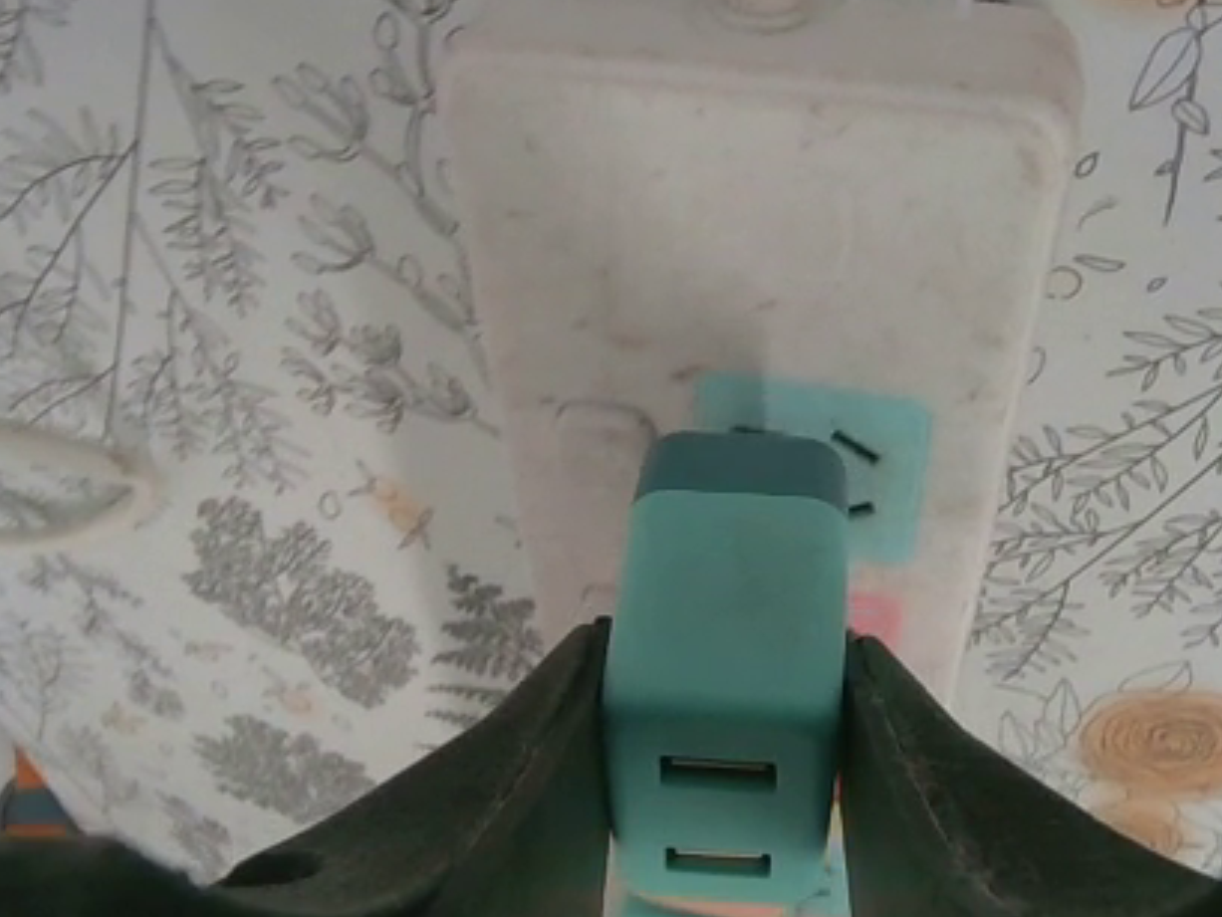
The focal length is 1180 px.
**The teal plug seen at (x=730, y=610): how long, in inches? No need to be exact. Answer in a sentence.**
The physical length of the teal plug seen at (x=730, y=610) comes to roughly 2 in.

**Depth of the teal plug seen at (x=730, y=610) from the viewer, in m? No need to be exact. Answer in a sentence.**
In camera coordinates, the teal plug seen at (x=730, y=610) has a depth of 0.13 m.

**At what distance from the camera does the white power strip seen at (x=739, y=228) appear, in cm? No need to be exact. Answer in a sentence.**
From the viewpoint of this photo, the white power strip seen at (x=739, y=228) is 14 cm away.

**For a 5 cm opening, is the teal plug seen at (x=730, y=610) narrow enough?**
Yes

